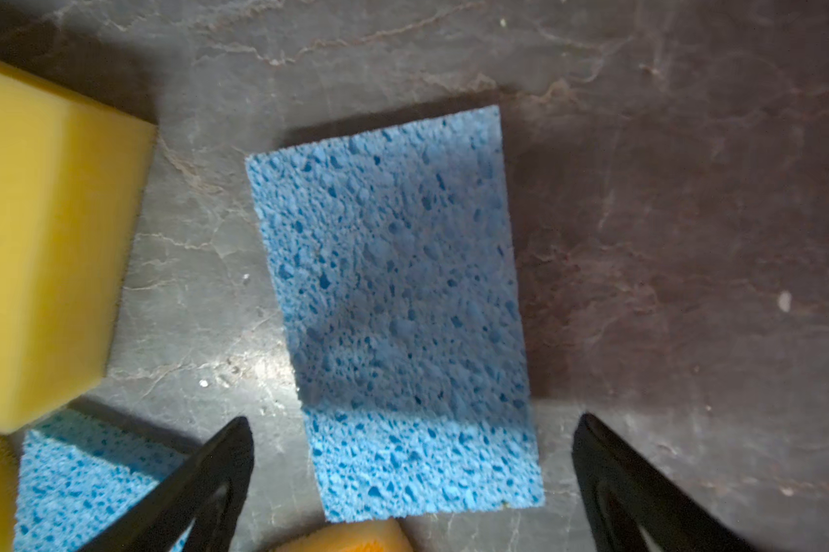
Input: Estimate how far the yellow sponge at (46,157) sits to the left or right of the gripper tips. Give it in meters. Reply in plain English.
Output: 0.097 m left.
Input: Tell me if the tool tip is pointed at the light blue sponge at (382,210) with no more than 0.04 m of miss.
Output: no
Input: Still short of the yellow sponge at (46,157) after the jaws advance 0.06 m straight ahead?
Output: no
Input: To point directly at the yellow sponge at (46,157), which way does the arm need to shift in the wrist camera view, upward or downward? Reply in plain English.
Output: Shift up.
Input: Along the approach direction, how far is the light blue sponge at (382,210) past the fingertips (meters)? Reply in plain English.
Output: It's 0.032 m.
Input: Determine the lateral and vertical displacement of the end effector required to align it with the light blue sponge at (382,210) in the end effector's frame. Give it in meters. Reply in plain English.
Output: Shift 0.008 m left and 0.054 m up.
